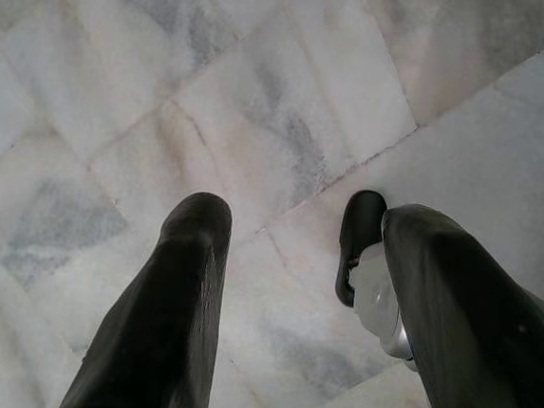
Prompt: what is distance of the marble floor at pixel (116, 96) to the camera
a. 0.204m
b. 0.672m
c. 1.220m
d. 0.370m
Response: b. 0.672m

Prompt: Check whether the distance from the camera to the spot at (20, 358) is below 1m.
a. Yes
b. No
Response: a. Yes

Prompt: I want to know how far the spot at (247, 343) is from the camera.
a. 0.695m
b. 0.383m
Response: a. 0.695m

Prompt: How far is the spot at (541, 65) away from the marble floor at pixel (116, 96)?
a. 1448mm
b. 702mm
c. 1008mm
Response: b. 702mm

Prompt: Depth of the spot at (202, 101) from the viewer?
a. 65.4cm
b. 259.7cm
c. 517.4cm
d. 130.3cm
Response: a. 65.4cm

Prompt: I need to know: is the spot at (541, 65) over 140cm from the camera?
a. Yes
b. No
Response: b. No

